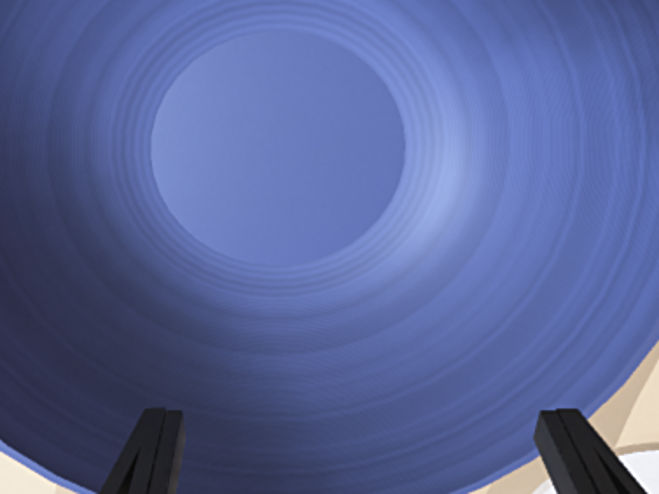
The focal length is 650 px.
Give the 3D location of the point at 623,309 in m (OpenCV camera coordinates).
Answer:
(0.071, 0.015, 0.166)

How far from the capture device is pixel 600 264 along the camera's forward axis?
17.0cm

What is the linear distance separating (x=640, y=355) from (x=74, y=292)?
15.0 centimetres

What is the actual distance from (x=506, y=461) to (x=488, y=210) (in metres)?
0.069

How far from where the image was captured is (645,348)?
0.161 meters

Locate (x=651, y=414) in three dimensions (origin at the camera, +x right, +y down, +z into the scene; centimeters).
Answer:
(12.5, 6.5, 26.7)

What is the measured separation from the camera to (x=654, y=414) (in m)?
0.267

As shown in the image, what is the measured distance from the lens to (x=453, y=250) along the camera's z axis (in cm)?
20.0

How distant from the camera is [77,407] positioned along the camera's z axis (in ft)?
0.590

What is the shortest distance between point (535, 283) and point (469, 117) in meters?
0.050

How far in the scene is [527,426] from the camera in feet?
0.594

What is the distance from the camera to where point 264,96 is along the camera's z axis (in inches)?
7.05

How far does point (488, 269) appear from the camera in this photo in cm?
19.5
